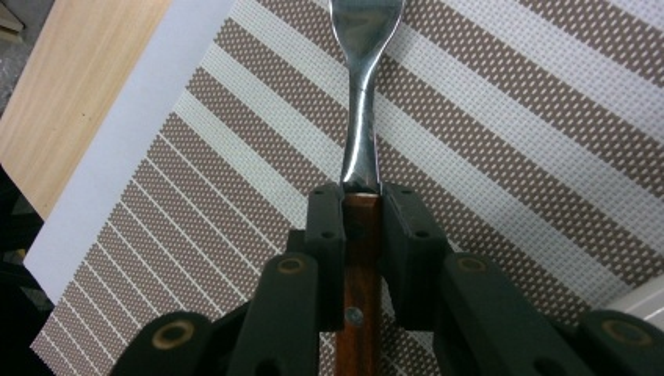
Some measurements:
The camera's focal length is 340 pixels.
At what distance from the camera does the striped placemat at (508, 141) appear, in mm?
I'd estimate 106 mm.

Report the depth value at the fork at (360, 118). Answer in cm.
I'd estimate 10.4 cm.

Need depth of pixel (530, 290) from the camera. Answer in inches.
The depth is 4.1 in.

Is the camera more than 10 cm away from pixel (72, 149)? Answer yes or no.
Yes

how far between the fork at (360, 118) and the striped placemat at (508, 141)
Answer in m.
0.047 m

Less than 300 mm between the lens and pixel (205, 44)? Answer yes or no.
Yes

